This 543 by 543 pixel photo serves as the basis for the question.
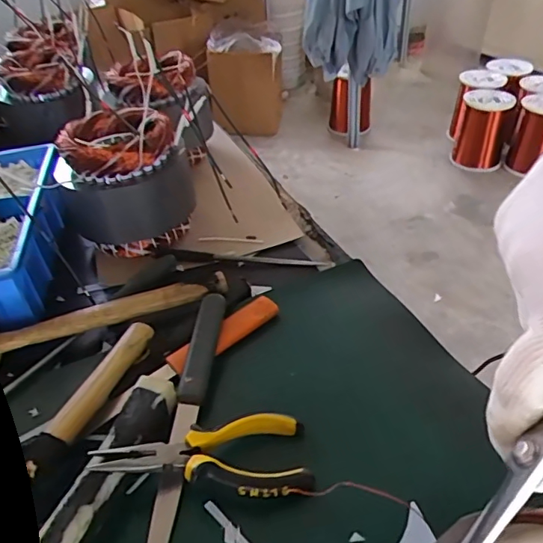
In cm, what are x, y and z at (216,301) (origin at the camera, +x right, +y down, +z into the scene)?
(-5.4, 2.9, 50.9)

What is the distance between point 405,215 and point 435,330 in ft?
2.226

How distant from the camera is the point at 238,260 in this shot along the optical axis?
0.597 metres

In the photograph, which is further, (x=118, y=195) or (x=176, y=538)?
(x=118, y=195)

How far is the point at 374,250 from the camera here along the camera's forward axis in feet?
6.399

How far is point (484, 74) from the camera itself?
101.25 inches

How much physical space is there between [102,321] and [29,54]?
1.959 ft

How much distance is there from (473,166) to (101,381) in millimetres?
2443

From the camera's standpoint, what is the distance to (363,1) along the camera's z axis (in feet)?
7.307

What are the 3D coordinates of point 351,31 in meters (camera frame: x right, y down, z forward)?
(0.361, -1.079, 2.308)

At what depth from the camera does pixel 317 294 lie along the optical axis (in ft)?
1.740

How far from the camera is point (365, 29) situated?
2.246 meters

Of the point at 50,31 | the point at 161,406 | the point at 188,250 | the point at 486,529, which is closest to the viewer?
the point at 486,529

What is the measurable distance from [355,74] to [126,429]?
8.762 ft

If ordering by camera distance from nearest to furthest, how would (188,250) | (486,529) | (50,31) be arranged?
(486,529)
(188,250)
(50,31)

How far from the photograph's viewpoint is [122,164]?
0.556 meters

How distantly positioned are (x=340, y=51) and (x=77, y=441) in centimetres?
241.3

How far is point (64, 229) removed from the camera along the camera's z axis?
69.0 cm

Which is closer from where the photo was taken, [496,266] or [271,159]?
[496,266]

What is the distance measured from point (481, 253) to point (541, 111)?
870 mm

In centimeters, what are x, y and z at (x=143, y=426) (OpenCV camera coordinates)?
(-9.8, 11.9, 39.5)

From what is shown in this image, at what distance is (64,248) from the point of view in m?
0.680
